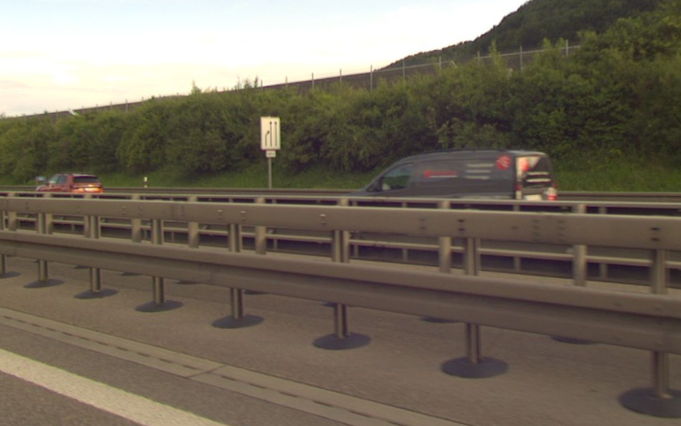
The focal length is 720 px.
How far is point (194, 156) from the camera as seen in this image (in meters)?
42.8

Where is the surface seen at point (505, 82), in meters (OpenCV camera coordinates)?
(7.83, -5.98, 33.42)

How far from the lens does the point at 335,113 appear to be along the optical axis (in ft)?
123

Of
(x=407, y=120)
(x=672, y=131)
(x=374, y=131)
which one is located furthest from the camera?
(x=374, y=131)

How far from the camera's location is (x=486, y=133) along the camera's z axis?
31210 millimetres

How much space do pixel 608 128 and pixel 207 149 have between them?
75.9 feet

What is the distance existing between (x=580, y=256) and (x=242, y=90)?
4378 cm

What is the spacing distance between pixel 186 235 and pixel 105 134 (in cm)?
4625

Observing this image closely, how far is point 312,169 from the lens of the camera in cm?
3904

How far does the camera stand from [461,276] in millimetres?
9569

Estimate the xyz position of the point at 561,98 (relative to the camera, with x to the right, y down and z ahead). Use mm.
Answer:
(9276, -4676, 29578)

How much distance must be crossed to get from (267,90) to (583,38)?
25760 mm

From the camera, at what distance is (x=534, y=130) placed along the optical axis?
3056 centimetres

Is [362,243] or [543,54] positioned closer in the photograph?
[362,243]

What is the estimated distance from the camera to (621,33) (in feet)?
102

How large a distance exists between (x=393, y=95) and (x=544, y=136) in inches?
366

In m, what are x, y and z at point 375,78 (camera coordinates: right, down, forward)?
(2.27, -8.39, 45.51)

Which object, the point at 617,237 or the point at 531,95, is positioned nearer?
the point at 617,237

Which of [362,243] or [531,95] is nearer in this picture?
[362,243]

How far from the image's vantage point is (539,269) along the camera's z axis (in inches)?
252

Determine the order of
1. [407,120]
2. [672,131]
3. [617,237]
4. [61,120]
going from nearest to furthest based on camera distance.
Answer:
1. [617,237]
2. [672,131]
3. [407,120]
4. [61,120]

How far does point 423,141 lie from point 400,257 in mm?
25994

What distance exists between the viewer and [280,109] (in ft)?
143
